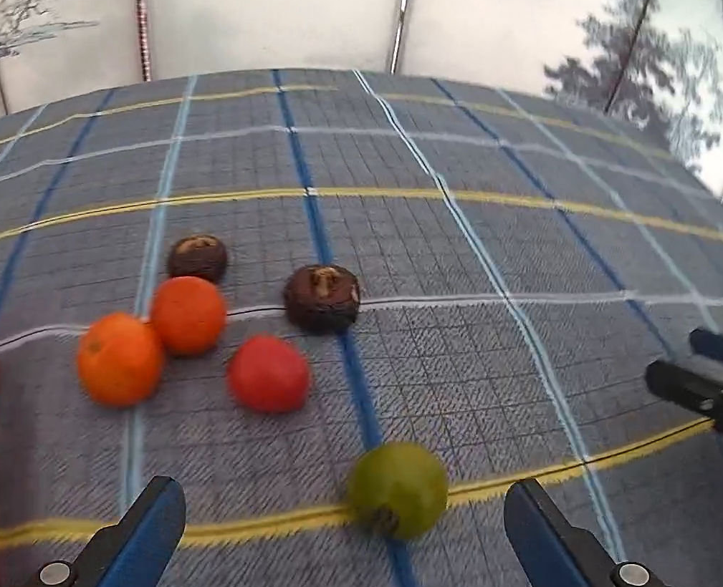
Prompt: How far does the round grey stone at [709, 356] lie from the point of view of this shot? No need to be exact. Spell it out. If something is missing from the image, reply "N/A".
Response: N/A

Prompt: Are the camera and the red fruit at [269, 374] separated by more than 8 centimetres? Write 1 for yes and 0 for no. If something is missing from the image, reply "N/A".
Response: 1

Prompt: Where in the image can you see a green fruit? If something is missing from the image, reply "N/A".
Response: [398, 498]

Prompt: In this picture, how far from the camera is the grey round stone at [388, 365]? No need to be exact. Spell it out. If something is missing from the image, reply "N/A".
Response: N/A

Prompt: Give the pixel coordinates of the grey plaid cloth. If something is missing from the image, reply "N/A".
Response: [486, 305]

